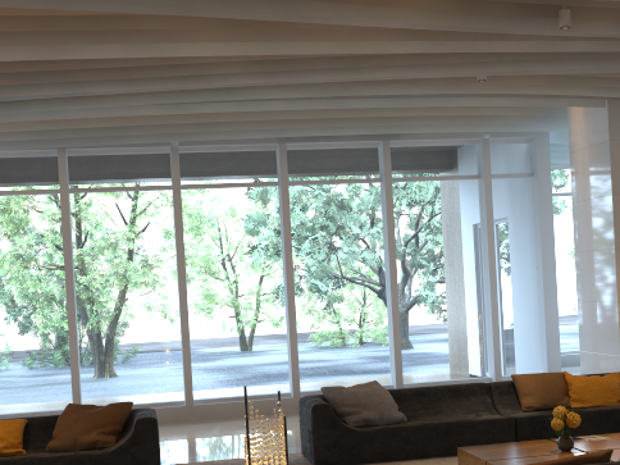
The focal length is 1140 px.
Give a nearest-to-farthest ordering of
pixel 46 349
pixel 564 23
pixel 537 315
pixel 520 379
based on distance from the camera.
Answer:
pixel 564 23
pixel 520 379
pixel 46 349
pixel 537 315

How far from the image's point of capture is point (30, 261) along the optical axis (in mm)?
14575

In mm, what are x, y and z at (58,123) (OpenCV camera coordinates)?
(-2977, -1282, 13925)

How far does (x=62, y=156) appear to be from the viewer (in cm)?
1449

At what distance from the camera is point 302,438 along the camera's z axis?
1054 cm

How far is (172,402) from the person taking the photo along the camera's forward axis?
14655mm

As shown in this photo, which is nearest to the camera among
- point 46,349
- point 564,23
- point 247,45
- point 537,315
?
point 564,23

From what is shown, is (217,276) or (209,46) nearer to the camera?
(209,46)

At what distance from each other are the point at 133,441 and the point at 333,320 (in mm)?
5695

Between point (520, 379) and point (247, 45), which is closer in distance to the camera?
point (247, 45)

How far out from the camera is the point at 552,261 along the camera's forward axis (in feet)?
50.4

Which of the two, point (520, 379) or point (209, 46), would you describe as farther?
point (520, 379)

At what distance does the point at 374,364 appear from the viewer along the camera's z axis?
15.1m

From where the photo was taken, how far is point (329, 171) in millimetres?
15195

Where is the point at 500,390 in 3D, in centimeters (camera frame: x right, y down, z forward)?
(186, 154, 1097)

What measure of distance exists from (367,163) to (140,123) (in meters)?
3.13

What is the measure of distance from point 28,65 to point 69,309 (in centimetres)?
470

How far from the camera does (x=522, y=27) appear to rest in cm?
871

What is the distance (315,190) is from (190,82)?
4.82 meters

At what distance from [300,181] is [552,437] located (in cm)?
590

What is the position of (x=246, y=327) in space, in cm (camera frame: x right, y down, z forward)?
(-82, 124, 1492)

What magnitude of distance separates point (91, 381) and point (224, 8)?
776 centimetres

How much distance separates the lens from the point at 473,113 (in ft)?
46.8
